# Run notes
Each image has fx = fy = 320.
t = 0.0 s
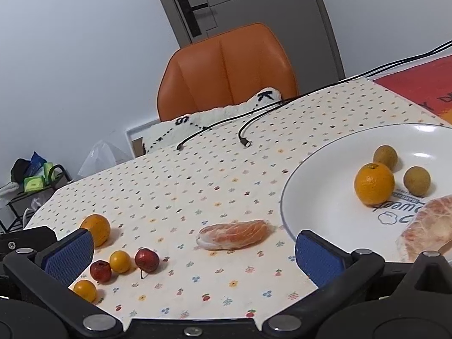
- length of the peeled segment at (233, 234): 7.4 cm
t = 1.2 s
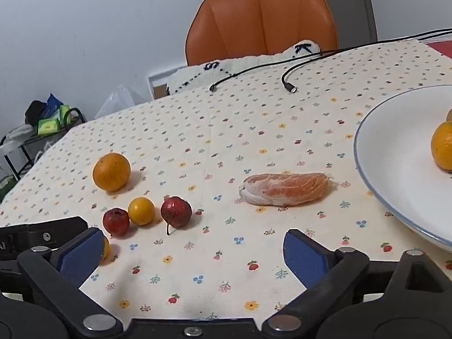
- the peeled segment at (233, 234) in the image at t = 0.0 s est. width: 2.6 cm
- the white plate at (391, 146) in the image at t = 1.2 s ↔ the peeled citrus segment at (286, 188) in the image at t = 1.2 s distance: 9.7 cm
